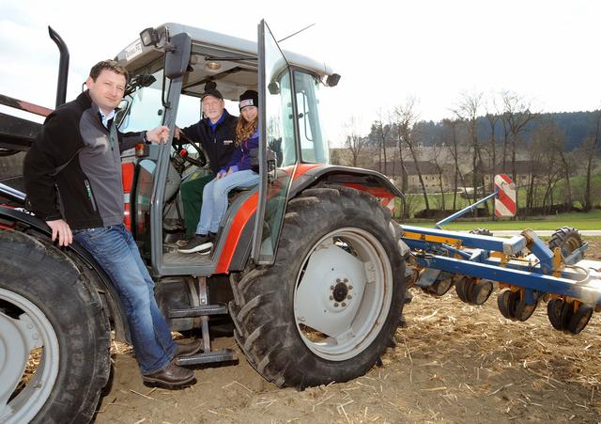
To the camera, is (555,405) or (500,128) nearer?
(555,405)

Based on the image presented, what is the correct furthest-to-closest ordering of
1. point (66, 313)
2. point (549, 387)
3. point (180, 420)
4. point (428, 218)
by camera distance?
point (428, 218) → point (549, 387) → point (180, 420) → point (66, 313)

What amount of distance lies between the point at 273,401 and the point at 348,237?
1.24m

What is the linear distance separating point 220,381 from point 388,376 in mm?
1182

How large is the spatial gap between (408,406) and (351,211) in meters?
1.30

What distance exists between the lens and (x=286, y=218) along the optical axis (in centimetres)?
309

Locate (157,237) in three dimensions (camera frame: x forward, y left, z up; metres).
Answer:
(2.98, 0.89, -0.16)

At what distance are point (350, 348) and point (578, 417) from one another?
57.7 inches

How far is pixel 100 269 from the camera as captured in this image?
265cm

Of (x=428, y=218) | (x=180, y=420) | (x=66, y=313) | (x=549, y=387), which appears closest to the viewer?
(x=66, y=313)

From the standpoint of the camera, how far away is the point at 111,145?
8.49 feet

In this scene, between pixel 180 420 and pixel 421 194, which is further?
pixel 421 194

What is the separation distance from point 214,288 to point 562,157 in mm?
51464

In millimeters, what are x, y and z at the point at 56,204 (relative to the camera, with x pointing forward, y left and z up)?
(2492, 1267, 39)

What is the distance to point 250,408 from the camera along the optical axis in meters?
2.86

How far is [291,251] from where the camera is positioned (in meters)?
3.00

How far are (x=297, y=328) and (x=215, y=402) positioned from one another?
0.69 metres

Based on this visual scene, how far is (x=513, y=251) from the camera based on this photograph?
13.7ft

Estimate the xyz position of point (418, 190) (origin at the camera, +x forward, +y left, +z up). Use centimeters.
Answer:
(4662, -1146, 210)

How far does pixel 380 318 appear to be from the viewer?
3.54 m

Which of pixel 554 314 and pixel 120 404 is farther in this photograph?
pixel 554 314

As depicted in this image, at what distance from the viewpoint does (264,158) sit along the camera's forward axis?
9.28ft

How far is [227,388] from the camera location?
3223 mm
